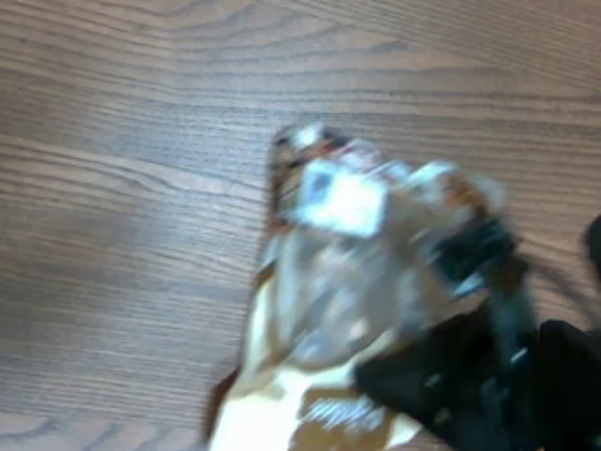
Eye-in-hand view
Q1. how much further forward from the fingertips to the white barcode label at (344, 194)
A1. Looks like 0.274 m.

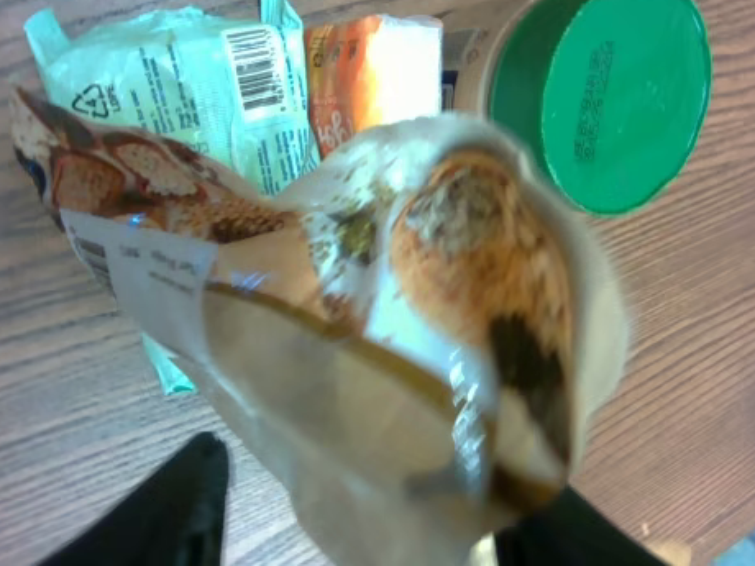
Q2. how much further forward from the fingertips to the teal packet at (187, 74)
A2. Looks like 0.084 m.

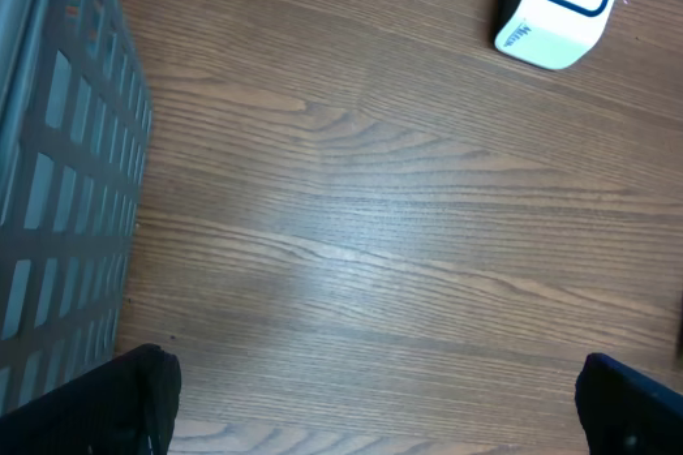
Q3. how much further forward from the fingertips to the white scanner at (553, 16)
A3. Looks like 0.354 m.

